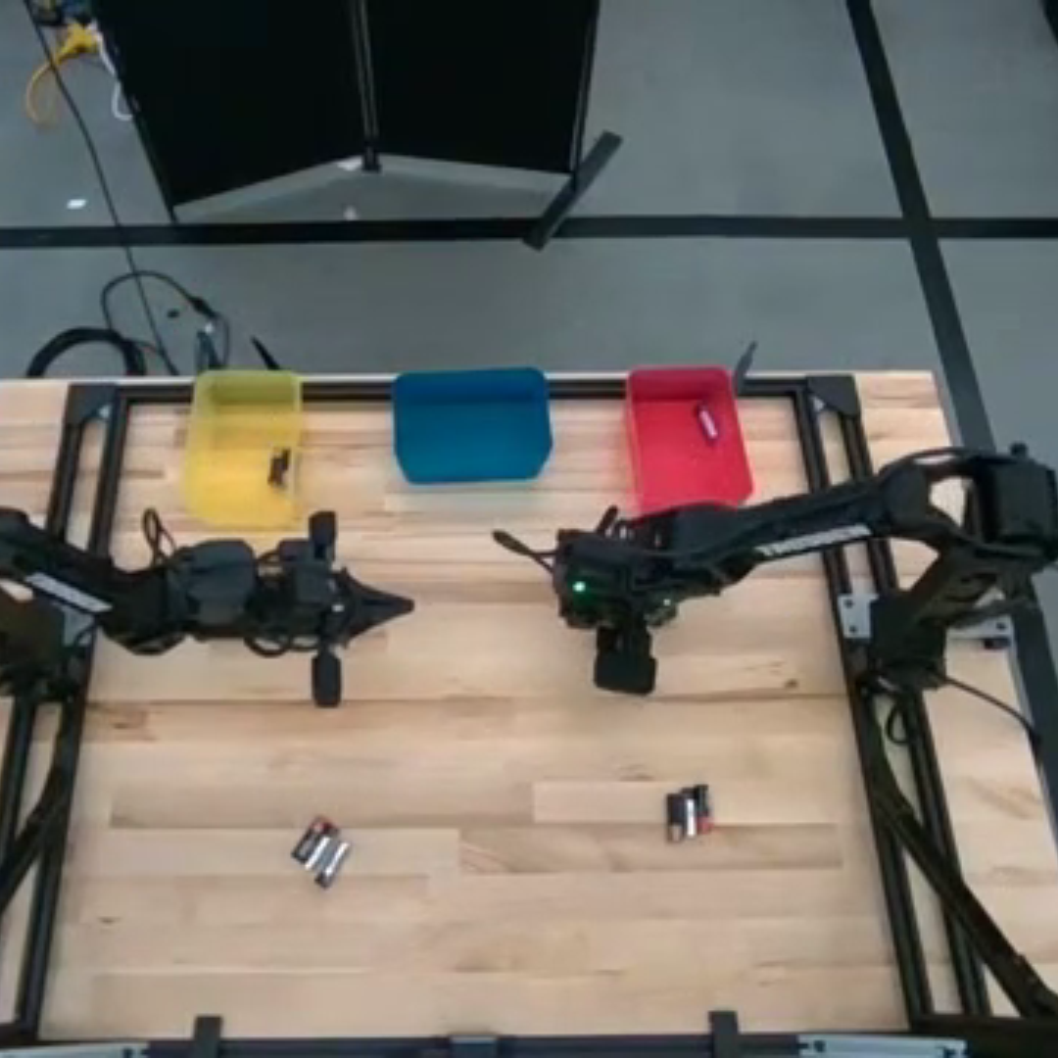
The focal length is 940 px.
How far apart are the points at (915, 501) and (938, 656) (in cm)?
28.0
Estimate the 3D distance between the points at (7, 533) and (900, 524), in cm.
67.7
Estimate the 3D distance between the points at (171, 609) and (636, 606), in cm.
44.2
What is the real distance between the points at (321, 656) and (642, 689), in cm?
32.8
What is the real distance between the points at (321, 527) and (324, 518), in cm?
1.0
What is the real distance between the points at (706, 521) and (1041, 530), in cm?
24.7
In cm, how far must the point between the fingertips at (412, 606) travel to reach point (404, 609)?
1.3
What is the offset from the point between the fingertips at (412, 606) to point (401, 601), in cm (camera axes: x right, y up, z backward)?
-1.1, 0.6, 0.7
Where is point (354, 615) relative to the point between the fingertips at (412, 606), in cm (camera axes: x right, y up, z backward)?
-5.5, -0.5, 3.6
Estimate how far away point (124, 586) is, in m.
0.836
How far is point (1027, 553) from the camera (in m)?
0.674
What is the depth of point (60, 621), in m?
0.936
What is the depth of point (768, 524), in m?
0.770
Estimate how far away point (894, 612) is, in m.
0.911
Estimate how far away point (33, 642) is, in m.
0.895
